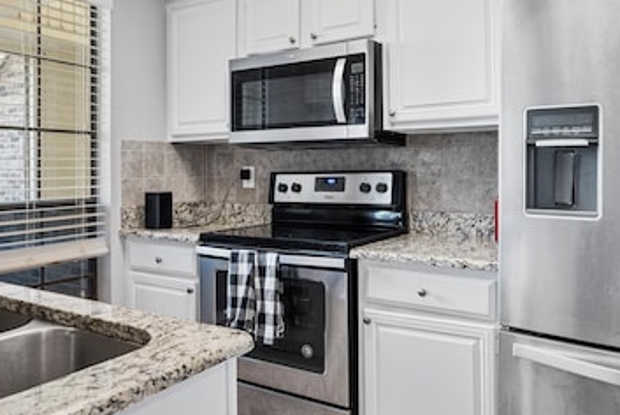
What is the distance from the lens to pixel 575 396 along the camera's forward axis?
64.3 inches

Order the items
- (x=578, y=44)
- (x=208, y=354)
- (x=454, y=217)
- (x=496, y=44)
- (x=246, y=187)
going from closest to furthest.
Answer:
(x=208, y=354) < (x=578, y=44) < (x=496, y=44) < (x=454, y=217) < (x=246, y=187)

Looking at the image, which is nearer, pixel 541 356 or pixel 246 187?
pixel 541 356

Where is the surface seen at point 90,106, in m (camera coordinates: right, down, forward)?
(-1.14, -0.52, 2.80)

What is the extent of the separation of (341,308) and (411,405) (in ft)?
1.43

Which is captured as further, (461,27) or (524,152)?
(461,27)

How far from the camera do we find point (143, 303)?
112 inches

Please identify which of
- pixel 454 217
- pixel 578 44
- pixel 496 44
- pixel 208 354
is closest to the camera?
pixel 208 354

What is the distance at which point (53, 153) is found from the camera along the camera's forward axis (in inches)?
103

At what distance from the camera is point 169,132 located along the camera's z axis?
10.2ft

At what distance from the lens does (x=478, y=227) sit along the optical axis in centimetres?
253

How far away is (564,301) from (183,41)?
7.66 feet

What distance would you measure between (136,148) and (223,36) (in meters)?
0.77

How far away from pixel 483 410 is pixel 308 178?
4.59ft

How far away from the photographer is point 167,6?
10.2 ft

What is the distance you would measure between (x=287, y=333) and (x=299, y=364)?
0.14m

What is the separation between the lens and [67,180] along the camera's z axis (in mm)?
2705

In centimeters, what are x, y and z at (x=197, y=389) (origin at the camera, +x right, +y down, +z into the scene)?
(-18, 29, 89)

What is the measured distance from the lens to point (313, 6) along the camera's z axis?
259cm

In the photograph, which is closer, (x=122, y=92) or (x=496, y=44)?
(x=496, y=44)

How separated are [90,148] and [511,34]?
2088 millimetres

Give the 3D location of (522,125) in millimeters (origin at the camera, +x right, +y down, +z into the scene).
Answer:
(641, -250, 1704)

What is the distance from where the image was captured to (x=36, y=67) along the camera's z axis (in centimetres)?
252
